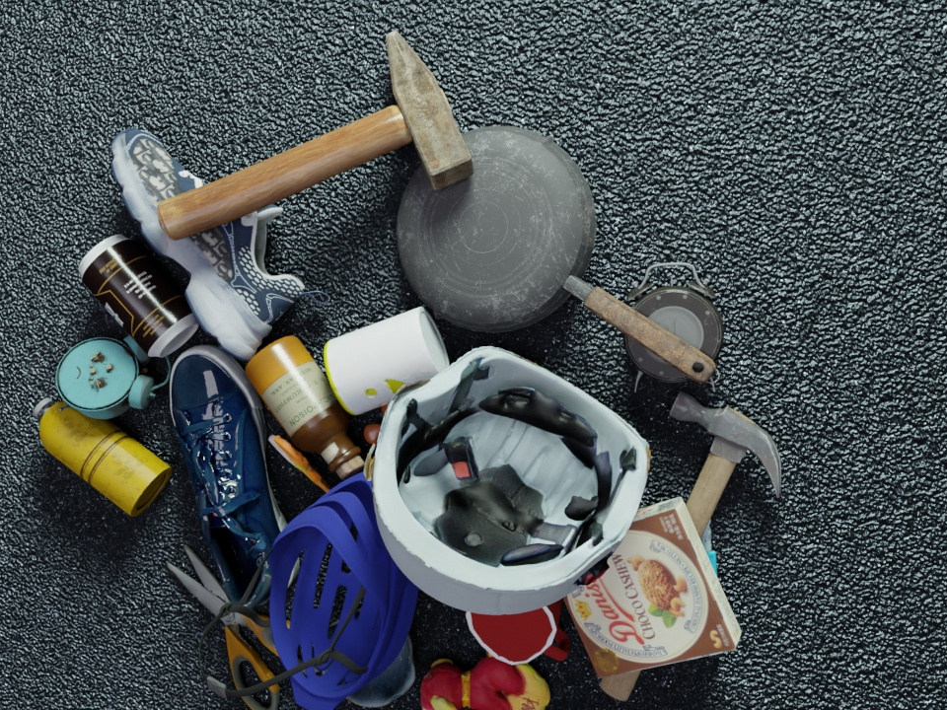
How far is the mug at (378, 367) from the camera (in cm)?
91.8
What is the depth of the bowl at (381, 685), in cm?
99.1
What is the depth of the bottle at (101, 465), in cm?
103.0
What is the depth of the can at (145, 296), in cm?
98.3
